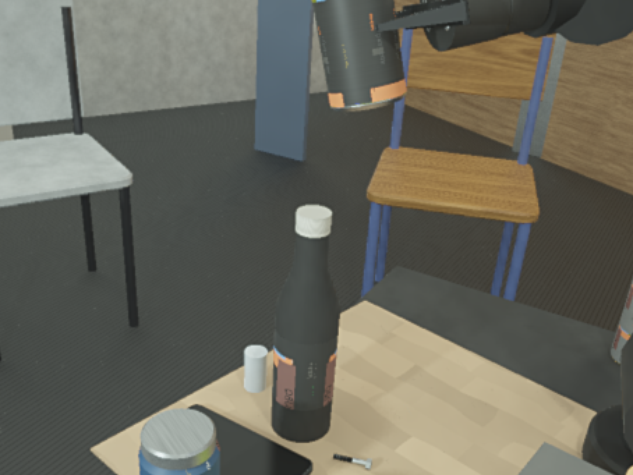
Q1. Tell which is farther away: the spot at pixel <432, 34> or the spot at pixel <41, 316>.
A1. The spot at pixel <41, 316>.

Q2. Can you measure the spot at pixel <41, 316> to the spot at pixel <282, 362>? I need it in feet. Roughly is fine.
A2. Approx. 5 ft.

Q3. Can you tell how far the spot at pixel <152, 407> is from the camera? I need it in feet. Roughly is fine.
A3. Approx. 6 ft.

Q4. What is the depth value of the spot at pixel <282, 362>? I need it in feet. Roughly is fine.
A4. Approx. 2 ft.

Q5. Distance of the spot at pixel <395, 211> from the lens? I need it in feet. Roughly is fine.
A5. Approx. 10 ft.

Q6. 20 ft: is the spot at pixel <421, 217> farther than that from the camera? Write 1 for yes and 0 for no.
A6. 0

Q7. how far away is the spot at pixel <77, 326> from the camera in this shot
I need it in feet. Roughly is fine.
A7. Approx. 7 ft.

